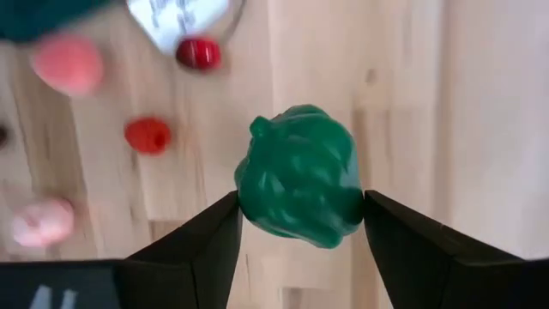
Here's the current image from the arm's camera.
[INFO] the red cherry near [199, 51] overall length (cm): 2
